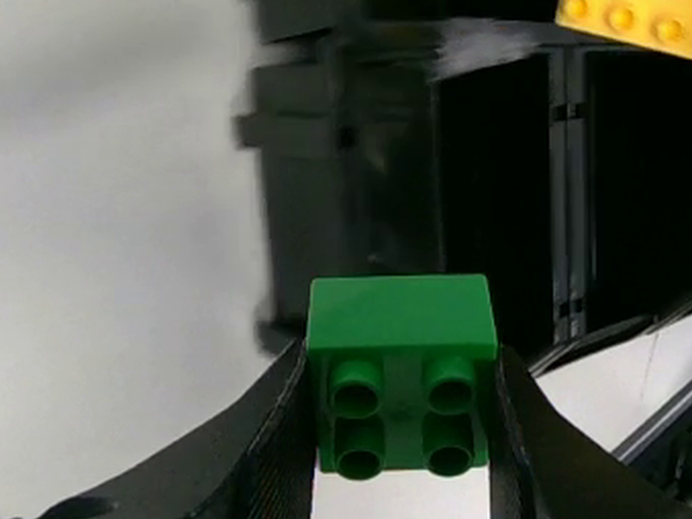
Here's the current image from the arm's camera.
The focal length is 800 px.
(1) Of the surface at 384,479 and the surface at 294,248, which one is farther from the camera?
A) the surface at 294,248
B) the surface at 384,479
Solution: B) the surface at 384,479
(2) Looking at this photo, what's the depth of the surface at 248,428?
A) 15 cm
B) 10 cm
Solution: B) 10 cm
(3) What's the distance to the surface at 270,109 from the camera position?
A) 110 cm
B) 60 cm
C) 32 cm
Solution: C) 32 cm
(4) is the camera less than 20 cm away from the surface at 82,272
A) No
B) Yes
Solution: A) No
